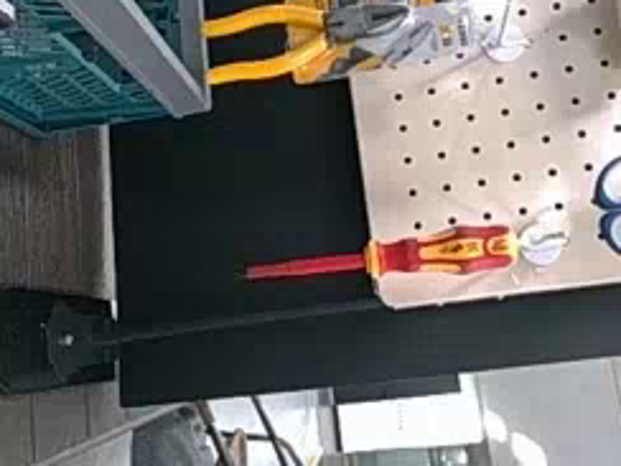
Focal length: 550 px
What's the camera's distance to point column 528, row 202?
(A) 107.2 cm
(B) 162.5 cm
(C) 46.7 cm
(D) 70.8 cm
(C)
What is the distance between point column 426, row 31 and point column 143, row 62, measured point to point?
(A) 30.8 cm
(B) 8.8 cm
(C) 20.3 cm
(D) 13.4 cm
(C)
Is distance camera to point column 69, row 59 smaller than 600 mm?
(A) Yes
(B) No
(A)
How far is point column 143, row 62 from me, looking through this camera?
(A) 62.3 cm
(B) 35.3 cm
(B)
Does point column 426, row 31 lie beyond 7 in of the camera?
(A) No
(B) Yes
(B)
